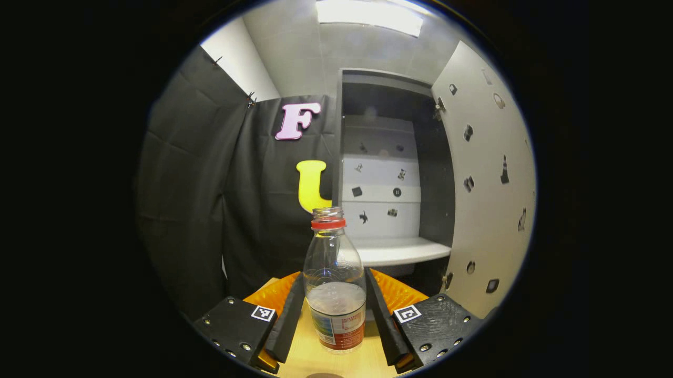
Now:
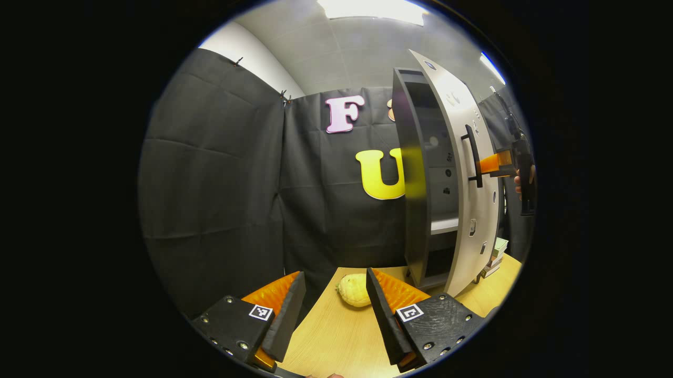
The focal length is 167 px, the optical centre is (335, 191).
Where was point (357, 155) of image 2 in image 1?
[298, 165]
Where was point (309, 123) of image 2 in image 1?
[262, 127]
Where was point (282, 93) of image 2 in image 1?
[249, 95]
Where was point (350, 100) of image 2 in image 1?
[306, 107]
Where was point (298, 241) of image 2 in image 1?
[234, 246]
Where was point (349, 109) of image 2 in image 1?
[302, 116]
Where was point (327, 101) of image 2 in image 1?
[284, 106]
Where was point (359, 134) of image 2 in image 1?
[307, 142]
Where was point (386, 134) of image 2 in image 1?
[332, 144]
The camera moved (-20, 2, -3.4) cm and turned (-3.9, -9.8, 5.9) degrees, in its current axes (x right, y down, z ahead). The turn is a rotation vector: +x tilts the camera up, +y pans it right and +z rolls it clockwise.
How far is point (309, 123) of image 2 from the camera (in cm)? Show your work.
Match in image 1: (262, 127)
Lens distortion: too large to triangulate
Depth ≈ 112.8 cm
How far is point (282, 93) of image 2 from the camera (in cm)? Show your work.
Match in image 1: (249, 95)
Lens distortion: too large to triangulate
Depth ≈ 127.7 cm
